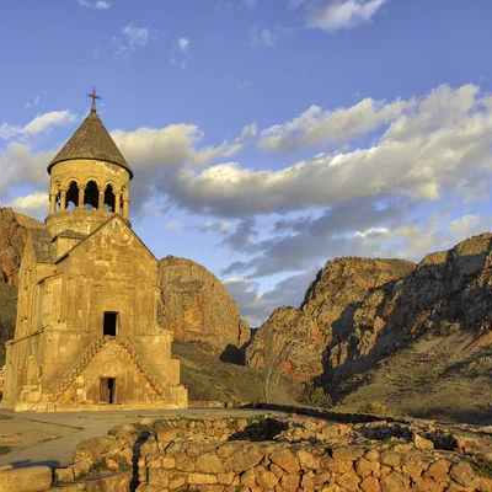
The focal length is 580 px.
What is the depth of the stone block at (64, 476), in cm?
804.7
